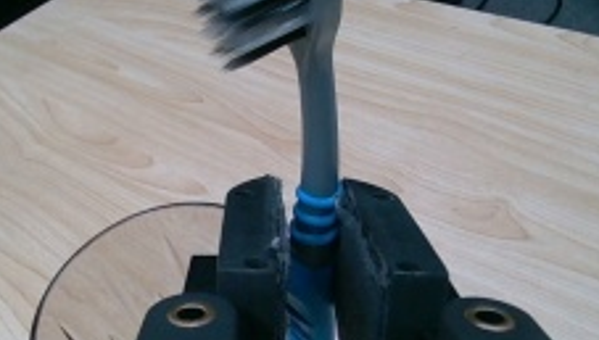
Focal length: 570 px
Looking at this photo, is point <426, 296> or point <6, 114> farther from where the picture was taken?
Answer: point <6, 114>
I'd like the distance from the camera to point <407, 104>. In mm, please. Number only.
Answer: 361
Distance of point <109, 130> from the lens in mm? Number only.
Answer: 390
